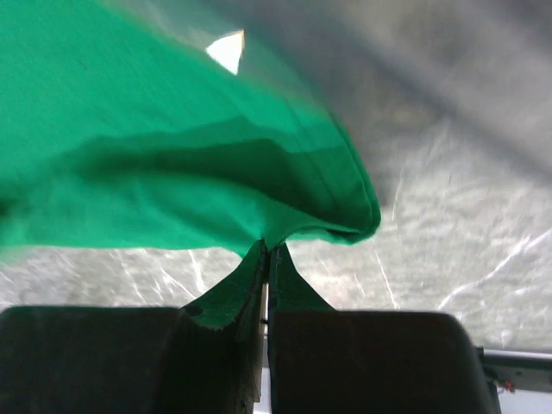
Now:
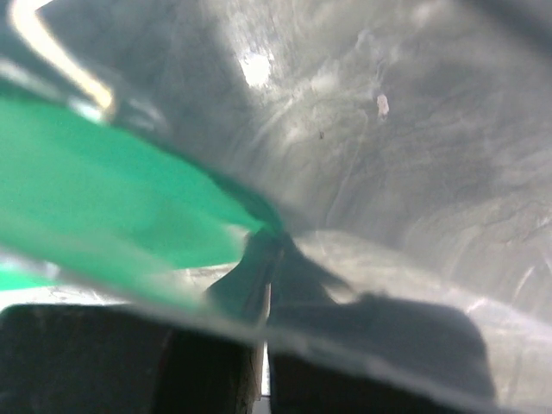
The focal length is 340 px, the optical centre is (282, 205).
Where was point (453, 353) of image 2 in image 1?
on the gripper
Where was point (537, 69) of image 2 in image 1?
out of view
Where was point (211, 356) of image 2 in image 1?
on the gripper
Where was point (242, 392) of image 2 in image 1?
on the gripper
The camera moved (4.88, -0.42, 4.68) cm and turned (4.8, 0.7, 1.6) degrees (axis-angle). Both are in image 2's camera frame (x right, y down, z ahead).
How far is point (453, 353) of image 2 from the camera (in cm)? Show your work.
Same point in image 1: it moves with the camera, so can't triangulate
Depth ≈ 3.2 cm
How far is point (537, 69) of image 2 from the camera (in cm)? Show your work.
Same point in image 1: out of view, so can't triangulate
Depth ≈ 9.1 cm
